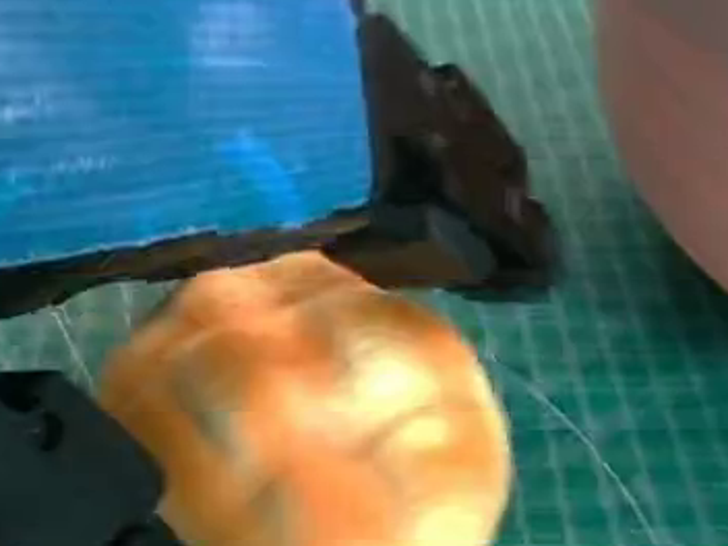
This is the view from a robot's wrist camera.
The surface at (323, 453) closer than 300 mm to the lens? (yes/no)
Yes
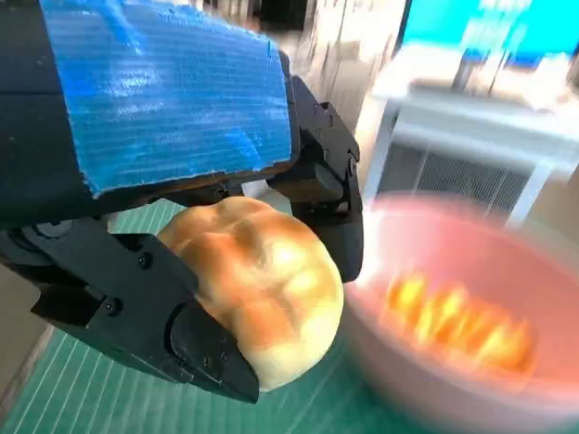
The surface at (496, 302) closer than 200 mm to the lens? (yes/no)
No
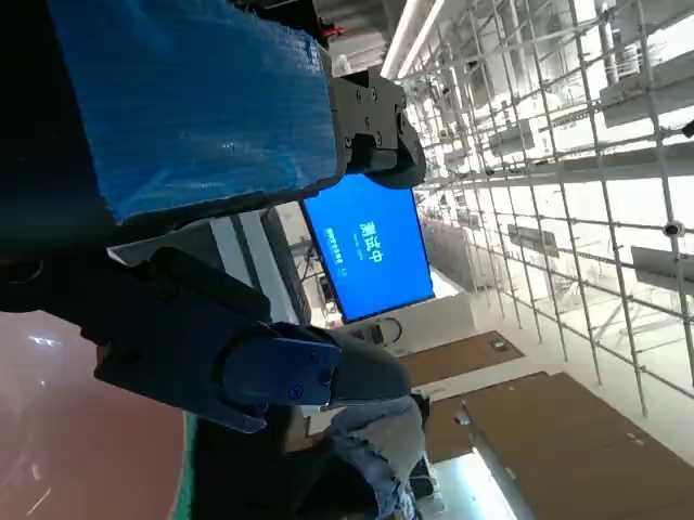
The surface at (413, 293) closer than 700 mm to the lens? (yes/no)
No
